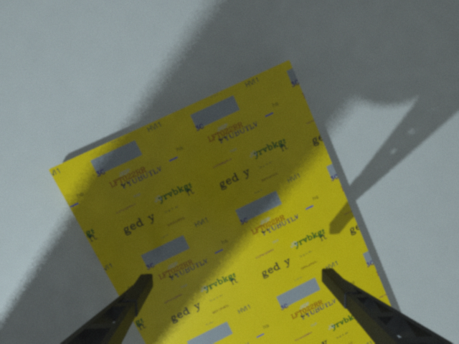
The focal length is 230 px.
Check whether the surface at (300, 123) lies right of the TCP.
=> yes
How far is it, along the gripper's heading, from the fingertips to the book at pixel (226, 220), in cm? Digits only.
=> 2.2
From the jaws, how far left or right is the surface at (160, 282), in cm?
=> 5.1 to the left
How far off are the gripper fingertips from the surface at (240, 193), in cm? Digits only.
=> 5.2
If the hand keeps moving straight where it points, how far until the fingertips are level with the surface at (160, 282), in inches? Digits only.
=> 0.8
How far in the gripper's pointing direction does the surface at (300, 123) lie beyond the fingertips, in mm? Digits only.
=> 21
